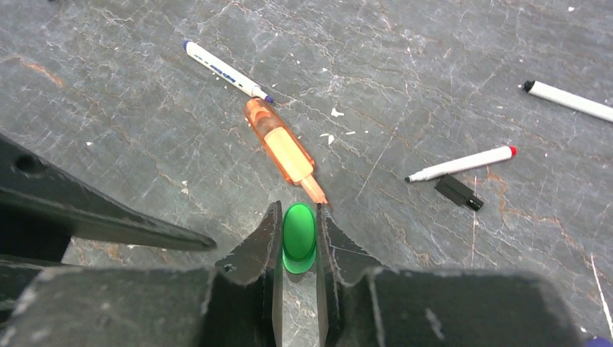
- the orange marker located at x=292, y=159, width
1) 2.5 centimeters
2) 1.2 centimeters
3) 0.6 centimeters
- 1) 2.5 centimeters
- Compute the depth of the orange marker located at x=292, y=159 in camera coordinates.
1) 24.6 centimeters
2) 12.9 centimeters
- 1) 24.6 centimeters
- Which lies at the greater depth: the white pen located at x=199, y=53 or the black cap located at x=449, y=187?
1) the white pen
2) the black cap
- 1) the white pen
